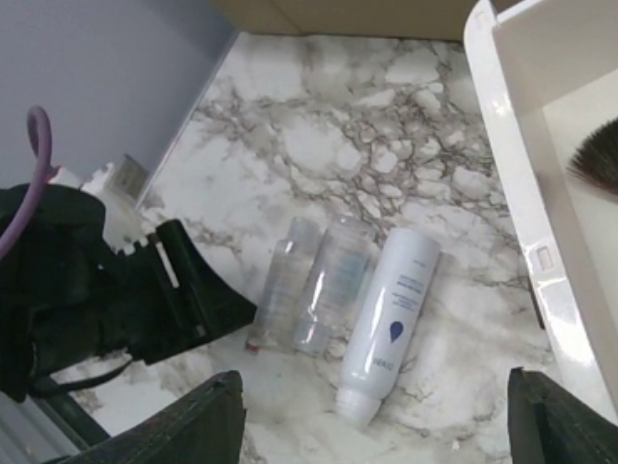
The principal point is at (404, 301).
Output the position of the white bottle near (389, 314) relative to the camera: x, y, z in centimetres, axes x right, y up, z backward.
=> [-1.1, -1.0, -49.7]
